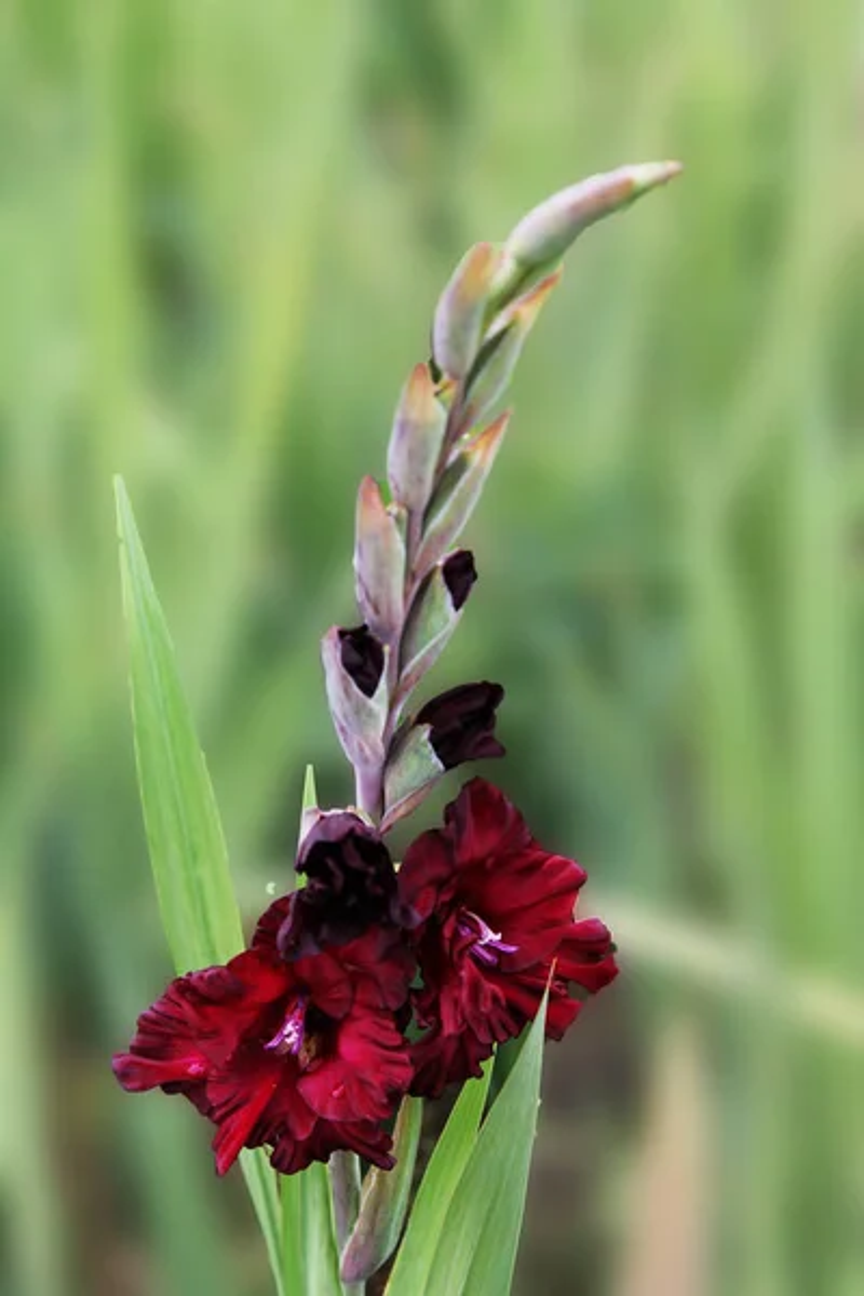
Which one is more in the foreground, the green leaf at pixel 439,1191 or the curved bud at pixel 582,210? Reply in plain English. That's the curved bud.
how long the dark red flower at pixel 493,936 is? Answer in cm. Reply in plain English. 8.7 cm.
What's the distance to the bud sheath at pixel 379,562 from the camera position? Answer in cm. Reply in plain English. Depth: 63.4 cm.
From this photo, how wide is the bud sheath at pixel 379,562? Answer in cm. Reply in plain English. Close to 1.4 cm.
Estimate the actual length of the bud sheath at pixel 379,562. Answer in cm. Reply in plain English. About 4.7 cm, I think.
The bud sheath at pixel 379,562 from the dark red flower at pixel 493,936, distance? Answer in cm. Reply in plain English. About 12.3 cm apart.
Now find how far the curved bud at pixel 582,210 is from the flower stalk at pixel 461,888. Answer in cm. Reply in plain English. I get 20.9 cm.
